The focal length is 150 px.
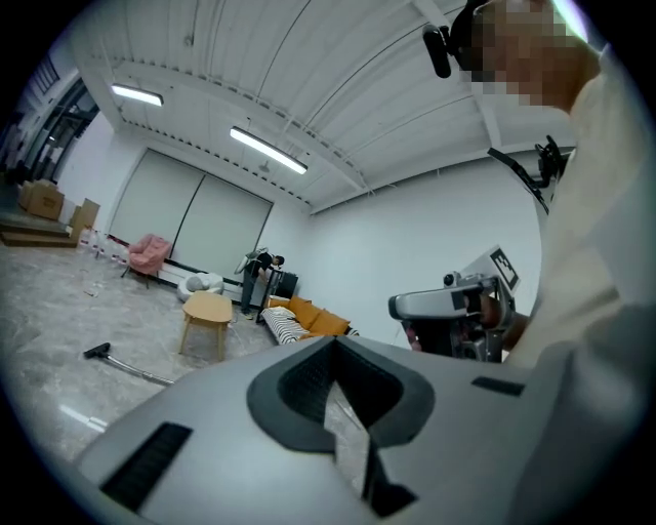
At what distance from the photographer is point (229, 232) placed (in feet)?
10.26

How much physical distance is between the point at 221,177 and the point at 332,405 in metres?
4.37

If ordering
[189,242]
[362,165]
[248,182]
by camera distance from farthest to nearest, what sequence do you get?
1. [248,182]
2. [189,242]
3. [362,165]

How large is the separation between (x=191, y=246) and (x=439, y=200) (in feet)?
14.45

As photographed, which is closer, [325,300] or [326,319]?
[326,319]

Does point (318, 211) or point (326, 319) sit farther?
point (318, 211)

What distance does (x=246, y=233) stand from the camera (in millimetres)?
3343

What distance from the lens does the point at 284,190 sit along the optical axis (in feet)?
11.65

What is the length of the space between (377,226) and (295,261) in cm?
231.6

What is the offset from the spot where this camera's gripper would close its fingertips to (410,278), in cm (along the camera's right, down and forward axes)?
(82.7, 12.4, 140.6)

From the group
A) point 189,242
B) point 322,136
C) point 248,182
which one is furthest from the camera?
point 248,182

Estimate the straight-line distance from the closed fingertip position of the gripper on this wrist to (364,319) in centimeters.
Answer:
183.8

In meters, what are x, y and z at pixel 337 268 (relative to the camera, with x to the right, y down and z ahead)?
(0.116, 0.108, 2.518)

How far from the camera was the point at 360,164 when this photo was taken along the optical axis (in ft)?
6.97

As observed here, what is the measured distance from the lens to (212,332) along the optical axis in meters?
1.64

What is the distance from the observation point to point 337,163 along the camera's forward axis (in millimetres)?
2058

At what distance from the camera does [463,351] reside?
0.13 m

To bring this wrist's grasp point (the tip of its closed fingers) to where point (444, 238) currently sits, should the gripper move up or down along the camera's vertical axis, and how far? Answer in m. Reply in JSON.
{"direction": "up", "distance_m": 0.286}

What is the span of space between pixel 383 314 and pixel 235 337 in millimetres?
1930

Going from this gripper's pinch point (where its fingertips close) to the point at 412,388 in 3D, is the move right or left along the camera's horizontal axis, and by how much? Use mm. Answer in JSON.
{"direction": "right", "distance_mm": 28}

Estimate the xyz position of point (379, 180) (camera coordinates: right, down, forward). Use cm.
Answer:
(76.2, -125.3, 219.6)

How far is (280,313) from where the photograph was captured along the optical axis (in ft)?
7.63

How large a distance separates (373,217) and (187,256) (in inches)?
148.72

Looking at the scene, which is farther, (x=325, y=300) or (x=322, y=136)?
(x=325, y=300)

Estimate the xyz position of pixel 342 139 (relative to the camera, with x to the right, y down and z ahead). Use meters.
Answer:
(0.163, -1.624, 1.758)

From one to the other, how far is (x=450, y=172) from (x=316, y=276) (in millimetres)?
2653

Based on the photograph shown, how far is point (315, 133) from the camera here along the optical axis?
5.696ft
